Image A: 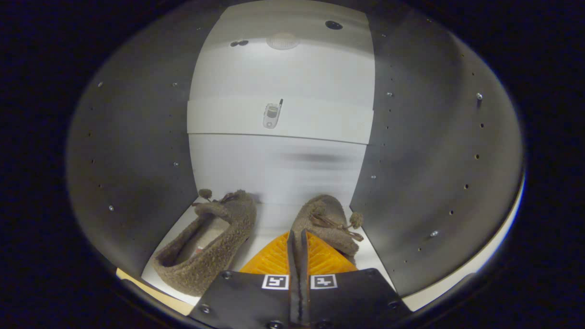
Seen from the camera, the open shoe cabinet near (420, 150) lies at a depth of 12.6 centimetres.
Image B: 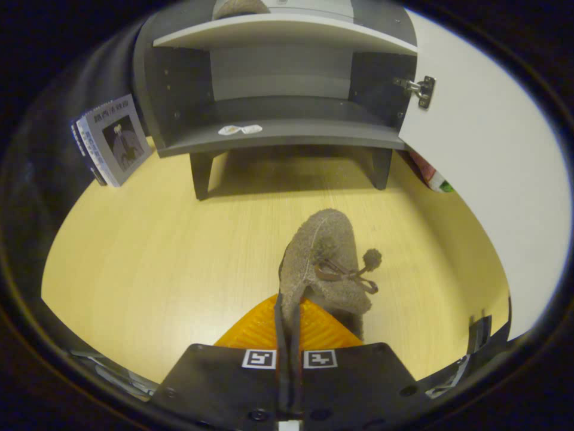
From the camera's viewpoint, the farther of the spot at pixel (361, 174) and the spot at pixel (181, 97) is the spot at pixel (361, 174).
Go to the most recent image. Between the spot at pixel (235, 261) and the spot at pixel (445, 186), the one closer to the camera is the spot at pixel (235, 261).
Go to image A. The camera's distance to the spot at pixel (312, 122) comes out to 24.7 centimetres.
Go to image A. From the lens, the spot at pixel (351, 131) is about 24.8 centimetres away.
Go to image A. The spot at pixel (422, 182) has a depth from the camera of 11.8 centimetres.
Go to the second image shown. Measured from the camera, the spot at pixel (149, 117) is 15.3 centimetres away.
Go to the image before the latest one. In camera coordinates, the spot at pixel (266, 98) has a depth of 23.4 centimetres.
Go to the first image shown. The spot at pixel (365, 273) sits 5.7 centimetres from the camera.
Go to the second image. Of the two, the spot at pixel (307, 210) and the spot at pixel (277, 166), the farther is the spot at pixel (277, 166).
